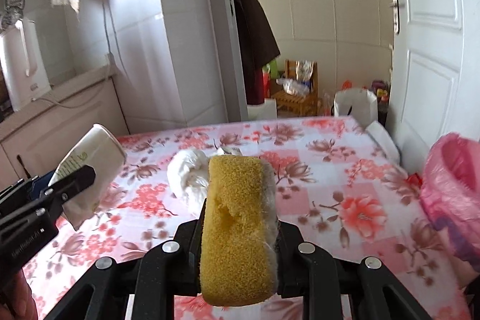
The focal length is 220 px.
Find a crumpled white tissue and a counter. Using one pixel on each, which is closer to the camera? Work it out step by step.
Crumpled white tissue: pixel (189, 176), depth: about 29.6 cm
Counter: pixel (56, 95), depth: about 46.4 cm
Comparison: 29.6 < 46.4
Closer: crumpled white tissue
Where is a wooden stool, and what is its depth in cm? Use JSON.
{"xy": [308, 105], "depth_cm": 172.7}
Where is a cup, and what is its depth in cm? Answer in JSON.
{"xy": [92, 162], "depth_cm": 16.6}
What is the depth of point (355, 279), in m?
0.064
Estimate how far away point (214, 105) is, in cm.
68.8
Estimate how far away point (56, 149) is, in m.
0.506
